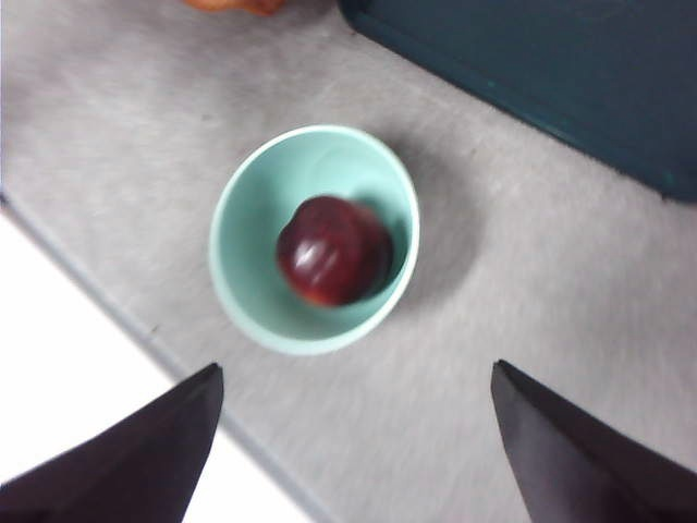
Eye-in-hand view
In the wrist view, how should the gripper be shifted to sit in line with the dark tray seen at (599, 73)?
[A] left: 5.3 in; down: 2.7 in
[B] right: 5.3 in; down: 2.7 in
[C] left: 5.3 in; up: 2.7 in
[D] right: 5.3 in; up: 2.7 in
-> D
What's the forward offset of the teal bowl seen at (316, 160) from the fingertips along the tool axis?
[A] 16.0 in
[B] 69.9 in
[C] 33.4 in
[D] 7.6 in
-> D
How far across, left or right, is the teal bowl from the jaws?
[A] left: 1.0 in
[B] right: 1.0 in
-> A
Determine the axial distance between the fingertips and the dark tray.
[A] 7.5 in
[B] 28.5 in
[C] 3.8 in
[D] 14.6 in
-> A
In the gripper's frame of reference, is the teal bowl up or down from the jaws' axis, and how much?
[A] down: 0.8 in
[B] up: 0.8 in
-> B
